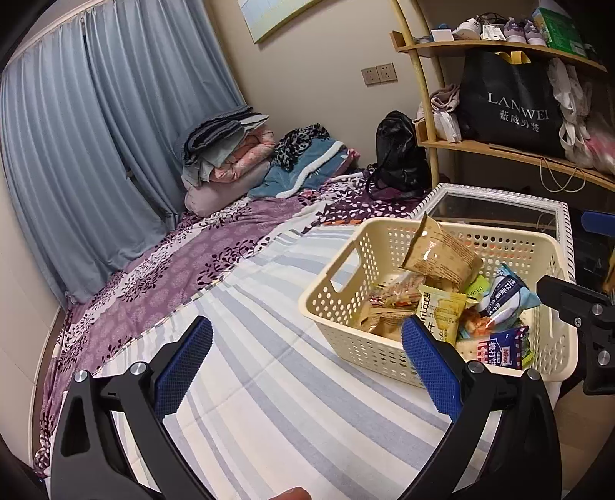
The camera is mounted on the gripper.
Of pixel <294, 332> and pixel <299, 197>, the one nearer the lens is pixel <294, 332>.
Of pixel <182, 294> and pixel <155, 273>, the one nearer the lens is pixel <182, 294>.
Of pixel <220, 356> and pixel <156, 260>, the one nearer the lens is pixel <220, 356>.
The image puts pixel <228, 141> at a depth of 1.174 m.
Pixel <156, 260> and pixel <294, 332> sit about 1.069 m from each other.
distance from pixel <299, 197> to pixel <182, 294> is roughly 0.687 m
